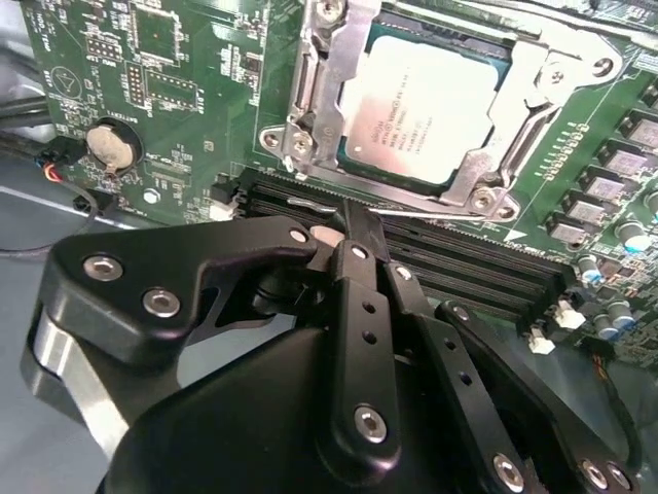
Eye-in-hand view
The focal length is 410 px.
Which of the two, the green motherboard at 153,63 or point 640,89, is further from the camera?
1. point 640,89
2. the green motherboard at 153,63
2. the green motherboard at 153,63
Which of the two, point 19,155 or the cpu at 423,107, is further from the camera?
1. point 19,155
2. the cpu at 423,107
1. point 19,155
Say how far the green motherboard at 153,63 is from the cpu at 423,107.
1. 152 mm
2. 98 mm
2. 98 mm
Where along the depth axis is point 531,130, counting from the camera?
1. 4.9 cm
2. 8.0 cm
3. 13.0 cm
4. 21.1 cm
3. 13.0 cm
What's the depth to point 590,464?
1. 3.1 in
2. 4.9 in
1. 3.1 in
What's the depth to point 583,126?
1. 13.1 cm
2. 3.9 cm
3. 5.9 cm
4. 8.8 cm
1. 13.1 cm
